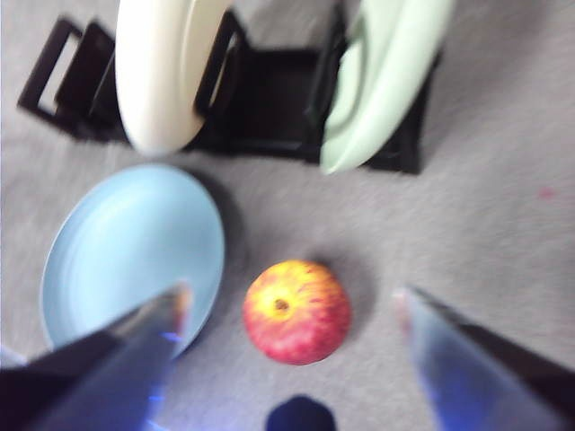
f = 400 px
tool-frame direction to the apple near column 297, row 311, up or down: down
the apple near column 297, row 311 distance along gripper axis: 10 cm
